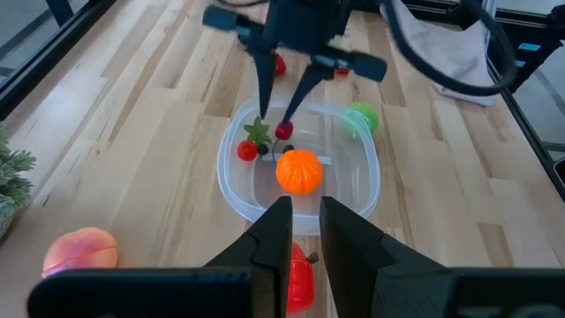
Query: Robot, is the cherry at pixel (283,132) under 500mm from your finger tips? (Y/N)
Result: Y.
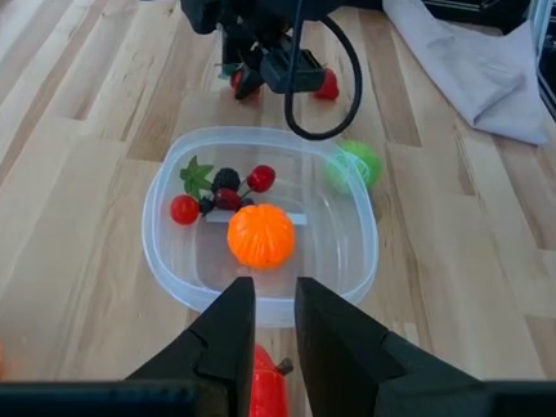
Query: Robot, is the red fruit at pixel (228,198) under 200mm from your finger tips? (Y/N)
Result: N.
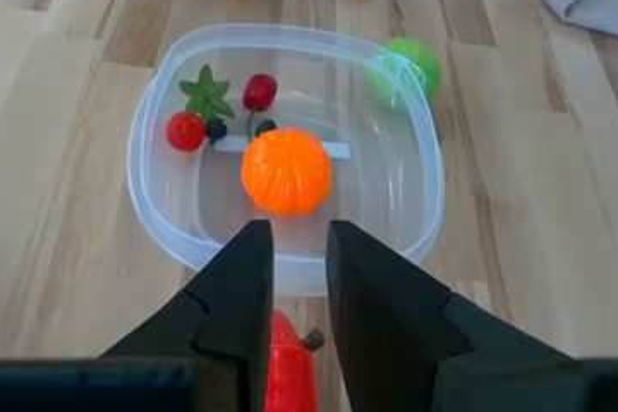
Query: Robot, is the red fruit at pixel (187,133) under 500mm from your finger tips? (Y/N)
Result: Y.
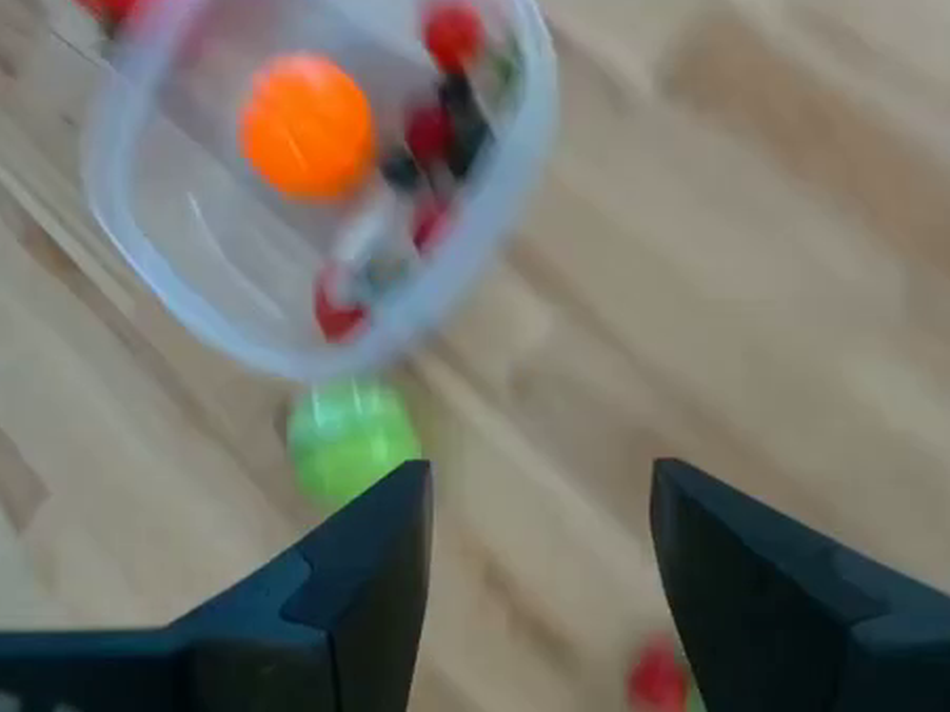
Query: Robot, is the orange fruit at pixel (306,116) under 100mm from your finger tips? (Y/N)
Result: N.
